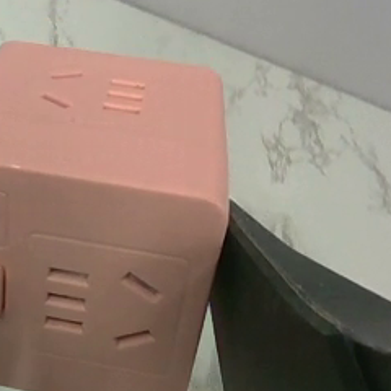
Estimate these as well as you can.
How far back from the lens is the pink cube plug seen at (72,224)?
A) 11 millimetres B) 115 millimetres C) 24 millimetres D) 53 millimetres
B)
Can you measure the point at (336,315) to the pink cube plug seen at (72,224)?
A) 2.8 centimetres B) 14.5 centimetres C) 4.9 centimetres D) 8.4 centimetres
C)
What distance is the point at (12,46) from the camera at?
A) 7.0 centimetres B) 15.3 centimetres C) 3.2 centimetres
B)
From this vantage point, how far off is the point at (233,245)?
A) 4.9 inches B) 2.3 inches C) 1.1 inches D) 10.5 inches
A)
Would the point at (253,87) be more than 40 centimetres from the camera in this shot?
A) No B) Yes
B)
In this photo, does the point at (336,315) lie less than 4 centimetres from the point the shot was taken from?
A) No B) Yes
A)
